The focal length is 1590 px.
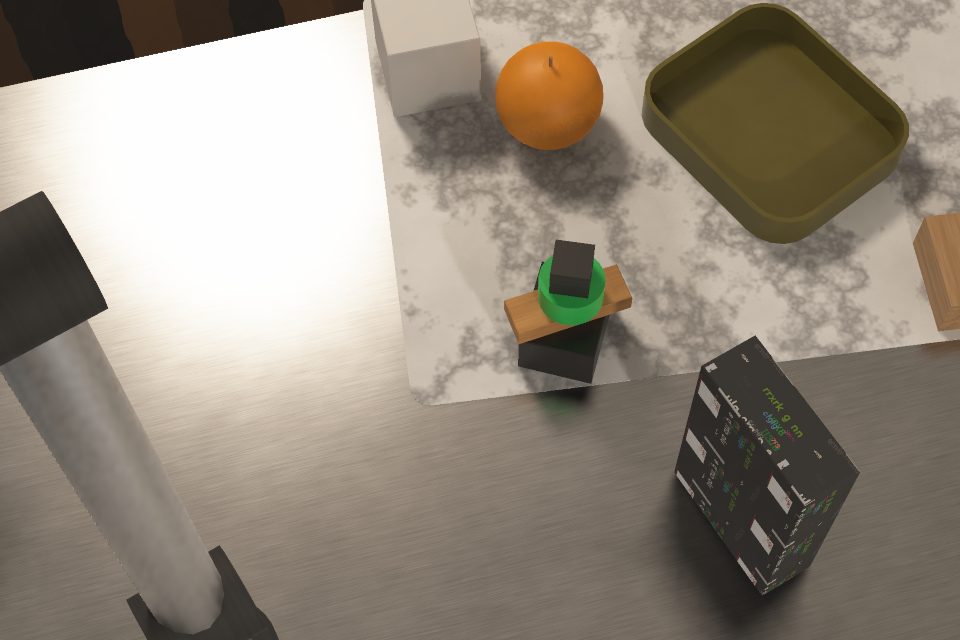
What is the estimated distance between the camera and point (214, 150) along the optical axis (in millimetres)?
1199

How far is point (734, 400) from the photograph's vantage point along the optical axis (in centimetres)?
91.6

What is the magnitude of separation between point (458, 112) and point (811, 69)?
27.4 cm

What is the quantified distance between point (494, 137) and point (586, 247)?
0.199 meters

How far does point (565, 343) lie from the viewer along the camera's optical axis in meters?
1.074

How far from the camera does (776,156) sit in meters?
1.186

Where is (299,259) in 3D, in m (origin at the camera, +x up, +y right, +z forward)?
(0.044, -0.131, 1.154)

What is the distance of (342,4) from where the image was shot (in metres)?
1.697

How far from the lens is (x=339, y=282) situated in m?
1.145

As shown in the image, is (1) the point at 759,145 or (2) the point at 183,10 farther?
(2) the point at 183,10

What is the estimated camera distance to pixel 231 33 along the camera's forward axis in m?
1.691

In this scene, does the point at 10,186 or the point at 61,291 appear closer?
the point at 61,291

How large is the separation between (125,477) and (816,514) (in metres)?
0.403

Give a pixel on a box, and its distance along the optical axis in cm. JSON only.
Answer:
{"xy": [762, 465], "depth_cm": 91.6}

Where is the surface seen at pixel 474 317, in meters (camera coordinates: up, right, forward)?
(0.002, -0.004, 1.130)

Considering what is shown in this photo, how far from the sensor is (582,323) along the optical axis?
1.080 m

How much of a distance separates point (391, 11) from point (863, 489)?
1.563 ft

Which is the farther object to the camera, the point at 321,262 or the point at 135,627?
the point at 321,262
